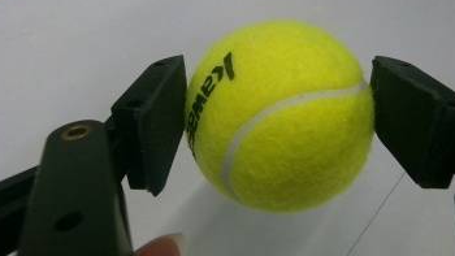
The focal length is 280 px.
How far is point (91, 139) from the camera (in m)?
0.070
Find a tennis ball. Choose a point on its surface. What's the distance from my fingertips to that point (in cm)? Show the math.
Where the fingertips would meet: pixel (272, 88), depth ≈ 10.8 cm
Tennis ball: pixel (280, 113), depth ≈ 6.5 cm
Ahead = object depth - fingertip depth = 6.5 - 10.8 = -4.3 cm
Right of the fingertips ≈ 0.0 cm
Down from the fingertips ≈ 0.8 cm
Total distance = √(ahead² + right² + down²) = √((-4.3)² + 0.0² + 0.8²) = 4.4 cm
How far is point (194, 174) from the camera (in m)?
0.175
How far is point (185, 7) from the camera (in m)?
0.222
